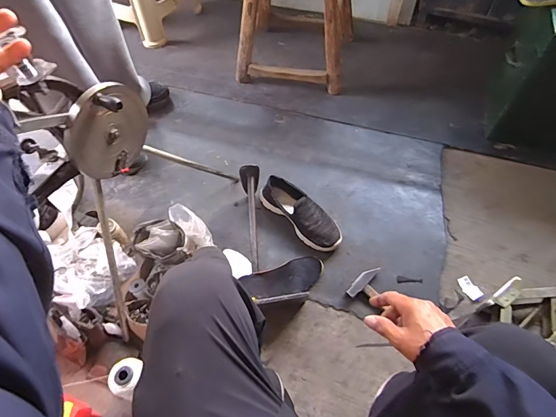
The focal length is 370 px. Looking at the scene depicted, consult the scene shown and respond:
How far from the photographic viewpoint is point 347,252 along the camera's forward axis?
96.4cm

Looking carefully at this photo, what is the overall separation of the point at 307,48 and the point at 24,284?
1.275 m

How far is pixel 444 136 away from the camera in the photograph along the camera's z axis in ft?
3.710

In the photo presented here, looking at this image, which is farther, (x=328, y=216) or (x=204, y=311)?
(x=328, y=216)

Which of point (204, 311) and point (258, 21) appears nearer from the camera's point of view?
point (204, 311)

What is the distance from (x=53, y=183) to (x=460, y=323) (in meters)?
0.863

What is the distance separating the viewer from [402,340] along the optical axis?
454mm

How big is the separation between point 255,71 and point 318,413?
1.050 m

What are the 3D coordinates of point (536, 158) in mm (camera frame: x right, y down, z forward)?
(698, -135, 1009)

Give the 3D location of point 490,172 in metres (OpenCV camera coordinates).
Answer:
(0.571, -0.098, 1.007)

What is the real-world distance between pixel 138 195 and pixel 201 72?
0.537 meters

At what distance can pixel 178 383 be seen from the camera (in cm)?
46.1

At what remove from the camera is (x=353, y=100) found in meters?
1.256

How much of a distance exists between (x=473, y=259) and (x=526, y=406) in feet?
1.970

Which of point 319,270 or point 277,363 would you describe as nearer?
point 277,363

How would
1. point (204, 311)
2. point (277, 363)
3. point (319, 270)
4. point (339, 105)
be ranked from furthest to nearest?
point (339, 105) → point (319, 270) → point (277, 363) → point (204, 311)

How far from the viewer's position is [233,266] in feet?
2.957

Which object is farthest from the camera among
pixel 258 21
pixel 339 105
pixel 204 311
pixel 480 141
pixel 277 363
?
pixel 258 21

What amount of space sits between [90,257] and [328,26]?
3.001 ft

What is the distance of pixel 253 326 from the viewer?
1.854ft

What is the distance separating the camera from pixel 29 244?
300 mm

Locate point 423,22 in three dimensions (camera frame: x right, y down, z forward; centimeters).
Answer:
(53.6, -68.7, 138.0)

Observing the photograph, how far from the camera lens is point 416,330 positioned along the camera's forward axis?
0.447 m
